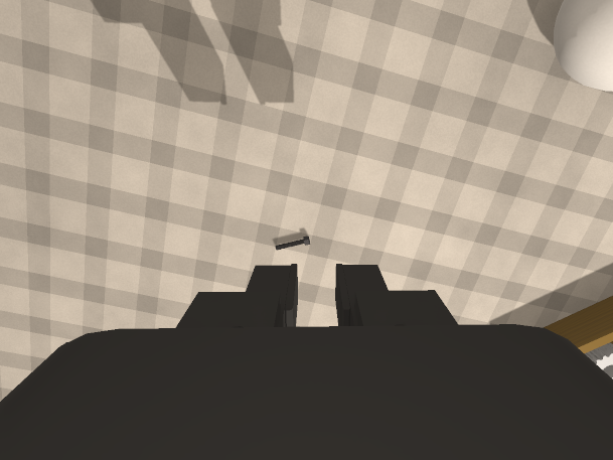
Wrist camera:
To line the gripper up with the gear, it should move 7.1 in right and 3.3 in down.
Centering the tool tip on the bolt calls for a sideways translation of 0.5 in left.
The distance separating the ball from the fingertips is 5.5 in.
Taken left-right from the claw, the surface at (592, 158) is located 5.9 in right.
The forward offset of the gear from the gripper's fingertips along the tool axis is 1.6 in.
Measured from the camera, the surface at (315, 95) is 6.1 in away.
